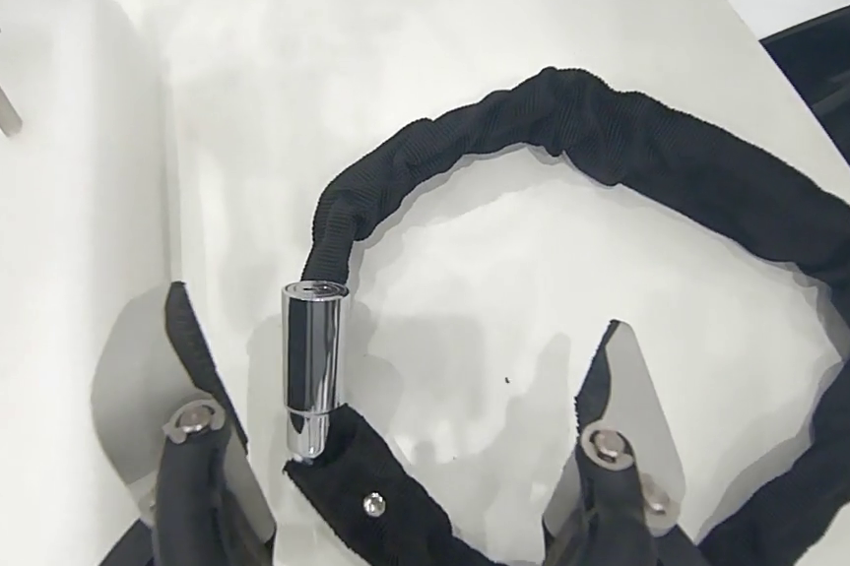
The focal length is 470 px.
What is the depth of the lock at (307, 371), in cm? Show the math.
True size ≈ 1.5 cm
Edge pixels: (284, 371), (338, 371)
Apparent size = 338 - 284 = 54 px
Distance = focal length · true size / apparent size = 470 · 1.5 / 54 = 13.1 cm
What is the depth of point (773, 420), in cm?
16.1
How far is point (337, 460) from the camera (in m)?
0.139
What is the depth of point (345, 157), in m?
0.184
